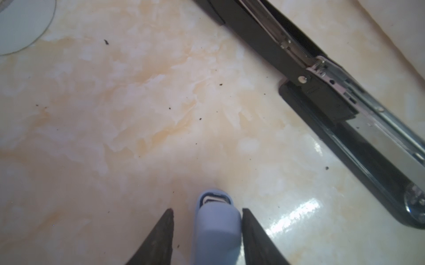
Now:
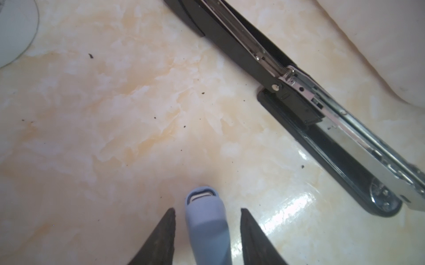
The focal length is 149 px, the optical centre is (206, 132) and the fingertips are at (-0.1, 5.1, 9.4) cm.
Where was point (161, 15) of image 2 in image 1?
[179, 1]
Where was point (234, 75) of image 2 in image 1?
[254, 66]
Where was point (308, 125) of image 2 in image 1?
[335, 123]
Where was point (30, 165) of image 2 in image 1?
[42, 152]
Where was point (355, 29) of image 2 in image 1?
[390, 20]
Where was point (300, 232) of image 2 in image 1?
[322, 239]
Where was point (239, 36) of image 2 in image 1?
[264, 23]
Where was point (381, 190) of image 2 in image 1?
[417, 199]
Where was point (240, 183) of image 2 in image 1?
[258, 182]
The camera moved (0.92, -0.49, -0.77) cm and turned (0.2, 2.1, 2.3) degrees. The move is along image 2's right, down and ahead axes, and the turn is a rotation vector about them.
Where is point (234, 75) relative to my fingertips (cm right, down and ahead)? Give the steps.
In image 1: (254, 66)
Lens distortion: small
With the camera's turn undone = (254, 66) rotated by (-0.2, -2.1, -2.3) degrees = (245, 66)
Shift in x = 245 - 234 = 11 px
Pixels from centre = 245 - 206 = 39 px
Depth = (focal length × move right - pixels from centre × move ahead) / shift = (149 × 0.92 - 39 × (-0.77)) / 11 = (137.08 - (-30.03)) / 11 = 167.11 / 11 = 15.2 cm
Right of the camera ≈ 2.8 cm
Down from the camera ≈ -5.5 cm
From the fingertips = (right, down, depth) - fingertips = (2.8, -5.5, 15.2) - (-0.1, 5.1, 9.4) = (2.9, -10.6, 5.8) cm
Would the fingertips close on that exact spot? no
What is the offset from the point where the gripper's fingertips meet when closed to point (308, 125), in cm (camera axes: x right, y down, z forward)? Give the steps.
In image 1: (335, 123)
Lens distortion: small
With the camera's turn undone = (335, 123) rotated by (-0.2, -2.1, -2.3) degrees = (325, 119)
Shift in x = 325 - 308 = 17 px
Pixels from centre = 325 - 206 = 119 px
Depth = (focal length × move right - pixels from centre × move ahead) / shift = (149 × 0.92 - 119 × (-0.77)) / 17 = (137.08 - (-91.63)) / 17 = 228.71 / 17 = 13.5 cm
Right of the camera = (x - centre x) × depth / focal length = (308 - 206) × 13.5 / 149 = 9.2 cm
Down from the camera = (y - centre y) × depth / focal length = (125 - 132) × 13.5 / 149 = -0.6 cm
From the fingertips = (right, down, depth) - fingertips = (9.2, -0.6, 13.5) - (-0.1, 5.1, 9.4) = (9.3, -5.7, 4.1) cm
Would the fingertips close on that exact spot? no
